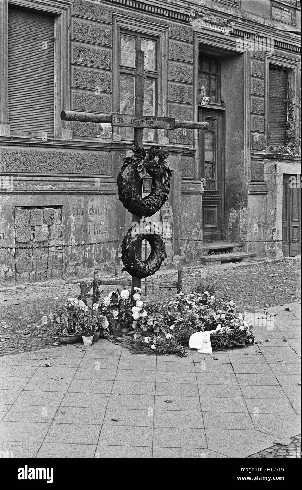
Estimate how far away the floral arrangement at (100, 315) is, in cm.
726.6
